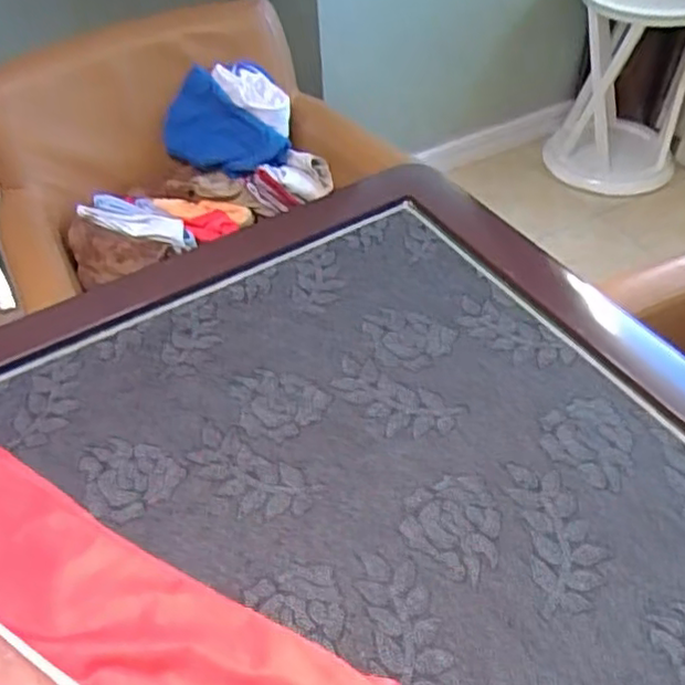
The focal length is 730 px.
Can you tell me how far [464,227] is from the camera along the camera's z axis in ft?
3.220

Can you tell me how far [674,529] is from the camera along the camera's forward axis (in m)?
0.657

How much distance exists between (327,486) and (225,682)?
20.4 centimetres

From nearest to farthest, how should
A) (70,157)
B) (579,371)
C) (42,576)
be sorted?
(42,576) < (579,371) < (70,157)

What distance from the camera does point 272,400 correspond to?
77.7 cm

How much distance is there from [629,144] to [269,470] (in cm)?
205.8

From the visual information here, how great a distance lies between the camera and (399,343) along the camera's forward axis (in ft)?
2.711

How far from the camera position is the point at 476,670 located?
1.901 ft

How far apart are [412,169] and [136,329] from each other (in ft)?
1.500

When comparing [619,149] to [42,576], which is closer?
[42,576]

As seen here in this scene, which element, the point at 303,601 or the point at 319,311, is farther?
the point at 319,311

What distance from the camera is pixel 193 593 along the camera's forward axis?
611mm

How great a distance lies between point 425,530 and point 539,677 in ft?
0.500

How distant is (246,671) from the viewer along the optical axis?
551 mm

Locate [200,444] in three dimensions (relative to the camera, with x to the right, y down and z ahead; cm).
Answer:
(-14.3, 10.3, 73.7)

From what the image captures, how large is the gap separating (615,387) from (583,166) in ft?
5.629

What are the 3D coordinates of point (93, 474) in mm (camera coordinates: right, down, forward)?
(-247, 131, 721)

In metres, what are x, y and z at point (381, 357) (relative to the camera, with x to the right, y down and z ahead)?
(0.044, 0.017, 0.815)

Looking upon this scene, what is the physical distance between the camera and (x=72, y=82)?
44.31 inches

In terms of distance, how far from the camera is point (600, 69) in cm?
223.4

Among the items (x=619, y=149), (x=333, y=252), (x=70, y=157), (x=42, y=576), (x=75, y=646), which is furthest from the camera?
(x=619, y=149)

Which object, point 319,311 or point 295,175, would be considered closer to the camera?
point 319,311
